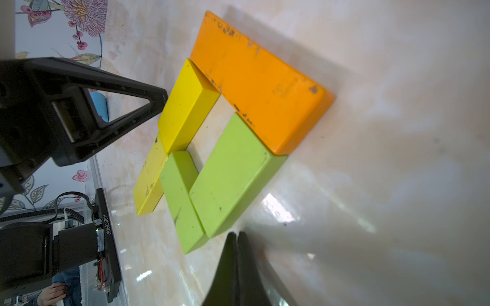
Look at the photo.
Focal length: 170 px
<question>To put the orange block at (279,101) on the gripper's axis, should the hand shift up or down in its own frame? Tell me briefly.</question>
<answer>Move up.</answer>
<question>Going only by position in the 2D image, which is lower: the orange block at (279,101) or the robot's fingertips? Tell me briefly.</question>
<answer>The robot's fingertips are lower in the 2D image.</answer>
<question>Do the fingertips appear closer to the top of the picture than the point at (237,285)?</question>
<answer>Yes.</answer>
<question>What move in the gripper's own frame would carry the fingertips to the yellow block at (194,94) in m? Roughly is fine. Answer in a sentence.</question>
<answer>0.03 m left, 0.07 m up and 0.05 m forward to get there.</answer>
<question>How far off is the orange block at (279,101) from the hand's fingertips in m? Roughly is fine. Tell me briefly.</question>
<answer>Something like 0.07 m.</answer>
